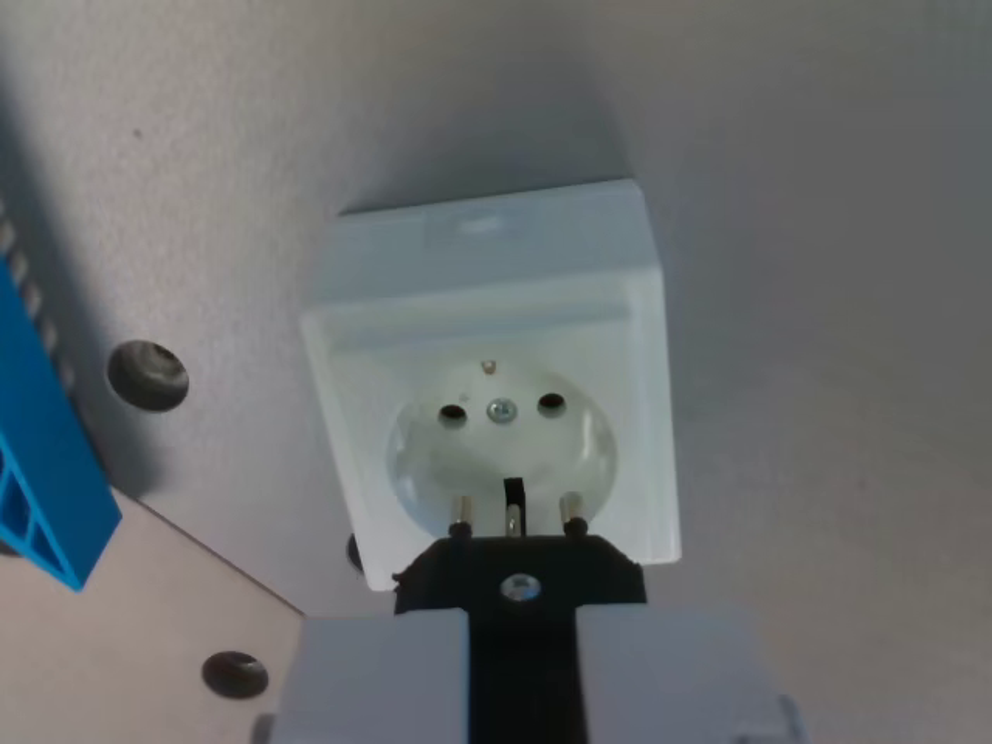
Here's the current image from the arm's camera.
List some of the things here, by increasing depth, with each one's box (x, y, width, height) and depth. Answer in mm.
1. white power socket: [302, 181, 378, 410]; 154 mm
2. blue plastic part: [0, 260, 121, 331]; 200 mm

